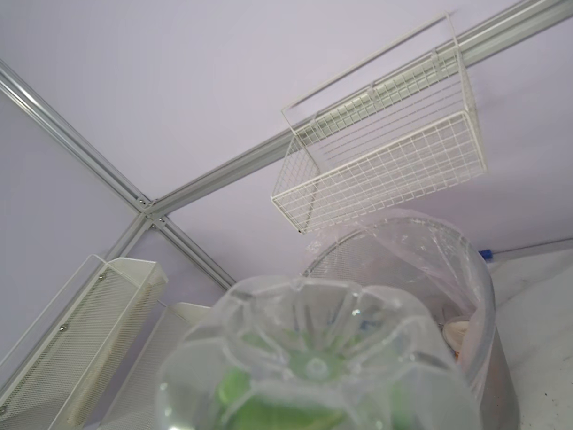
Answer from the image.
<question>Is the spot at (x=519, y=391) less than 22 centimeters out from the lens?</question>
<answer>No</answer>
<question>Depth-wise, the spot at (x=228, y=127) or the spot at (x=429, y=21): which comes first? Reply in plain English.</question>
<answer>That would be the spot at (x=429, y=21).</answer>
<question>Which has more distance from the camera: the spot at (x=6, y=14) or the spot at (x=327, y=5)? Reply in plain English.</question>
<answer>Probably the spot at (x=6, y=14).</answer>
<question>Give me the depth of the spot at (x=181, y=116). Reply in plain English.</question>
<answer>Roughly 62.4 centimeters from the viewpoint.</answer>
